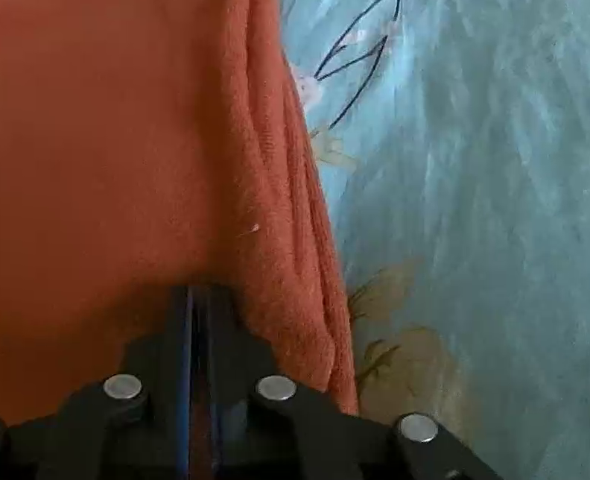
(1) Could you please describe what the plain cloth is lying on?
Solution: The cloth is lying on a blue-green fabric with a floral pattern.
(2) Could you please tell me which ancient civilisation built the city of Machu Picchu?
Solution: The Inca
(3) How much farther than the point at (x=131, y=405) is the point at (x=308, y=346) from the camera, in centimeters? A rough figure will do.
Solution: approx. 3 centimetres
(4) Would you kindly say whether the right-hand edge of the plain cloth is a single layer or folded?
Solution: Folded, in several layers
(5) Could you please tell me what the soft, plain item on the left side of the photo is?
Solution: An orange cloth
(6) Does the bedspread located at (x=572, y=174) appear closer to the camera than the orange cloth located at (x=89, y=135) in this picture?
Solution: yes
